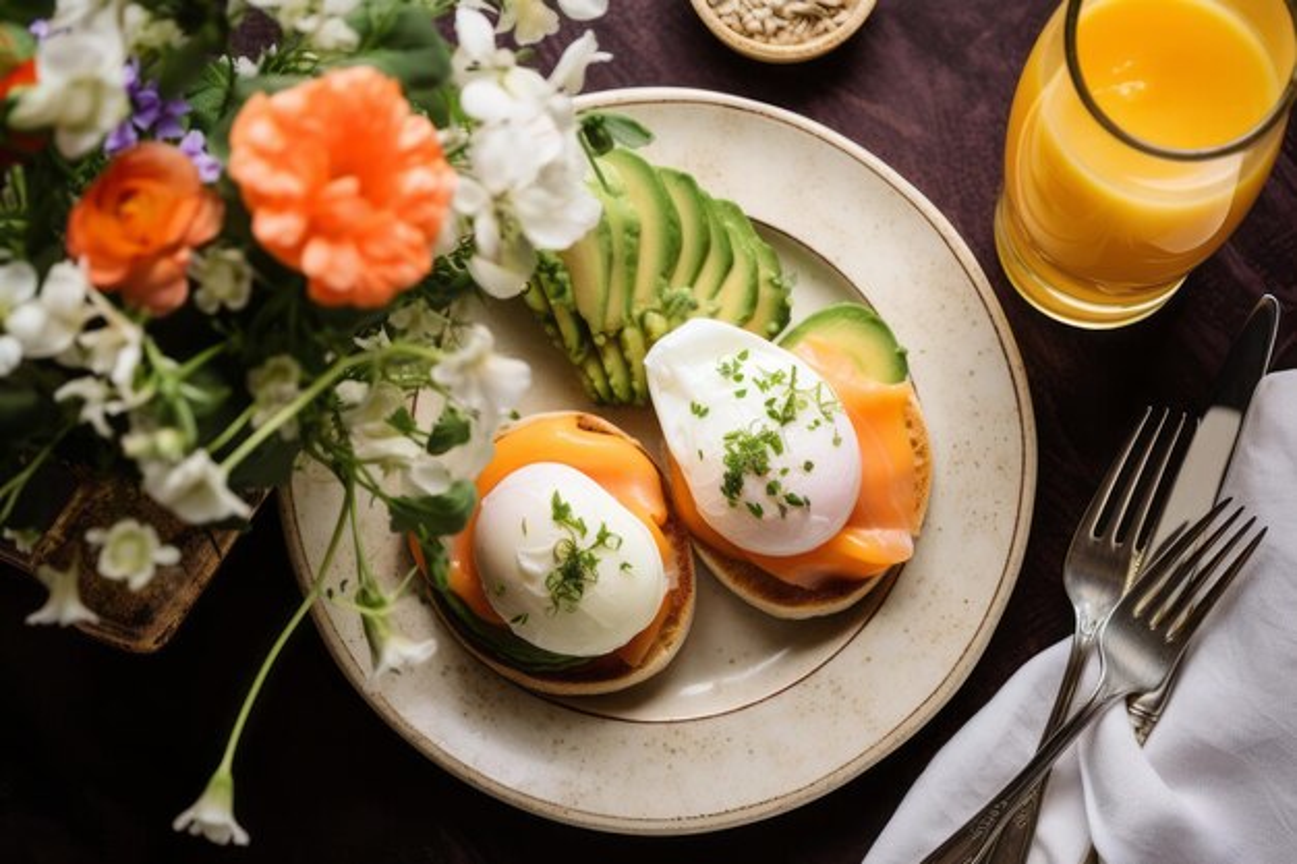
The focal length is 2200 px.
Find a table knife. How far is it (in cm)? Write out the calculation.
Location: (1213, 456)
Edge pixels: (1142, 742), (1266, 295)
Apparent size = √((1266 − 1142)² + (742 − 295)²) = 464 px
Actual size ≈ 16.2 cm
Depth = focal length × actual size ÷ apparent size = 2200 × 16.2 ÷ 464 = 76.8 cm
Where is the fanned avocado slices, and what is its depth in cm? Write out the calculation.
Location: (653, 274)
Edge pixels: (548, 332), (751, 220)
Apparent size = √((751 − 548)² + (332 − 220)²) = 232 px
Actual size ≈ 8.0 cm
Depth = focal length × actual size ÷ apparent size = 2200 × 8.0 ÷ 232 = 75.9 cm
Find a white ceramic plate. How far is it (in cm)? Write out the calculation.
Location: (736, 655)
Edge pixels: (568, 817), (941, 220)
Apparent size = √((941 − 568)² + (817 − 220)²) = 704 px
Actual size ≈ 24.7 cm
Depth = focal length × actual size ÷ apparent size = 2200 × 24.7 ÷ 704 = 77.2 cm
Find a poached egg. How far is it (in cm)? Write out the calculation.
Location: (755, 438)
Edge pixels: (676, 328), (827, 539)
Apparent size = √((827 − 676)² + (539 − 328)²) = 259 px
Actual size ≈ 8.8 cm
Depth = focal length × actual size ÷ apparent size = 2200 × 8.8 ÷ 259 = 74.7 cm
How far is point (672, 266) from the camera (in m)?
0.757
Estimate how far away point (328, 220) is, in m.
0.506
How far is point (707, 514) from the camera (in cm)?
75.4
